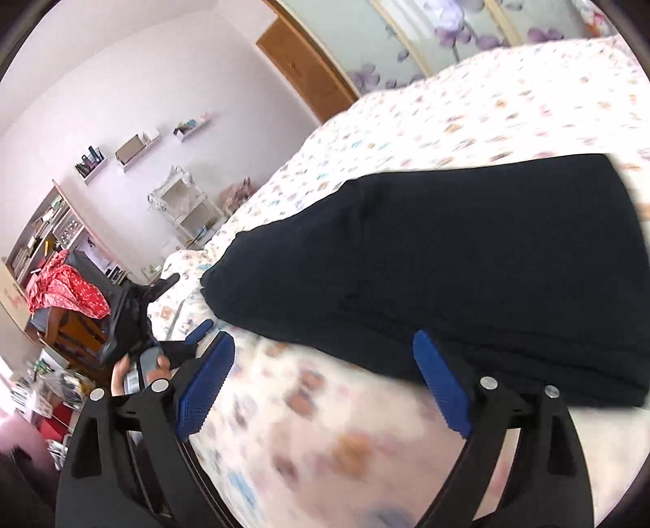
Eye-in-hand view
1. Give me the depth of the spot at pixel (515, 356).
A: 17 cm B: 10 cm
B
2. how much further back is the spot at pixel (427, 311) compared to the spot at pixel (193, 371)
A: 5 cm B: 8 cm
B
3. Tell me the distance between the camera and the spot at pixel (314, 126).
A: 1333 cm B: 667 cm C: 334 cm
C
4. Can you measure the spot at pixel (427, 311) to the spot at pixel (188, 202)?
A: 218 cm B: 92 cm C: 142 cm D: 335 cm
A
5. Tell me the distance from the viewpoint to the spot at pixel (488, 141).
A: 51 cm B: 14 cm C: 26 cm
C
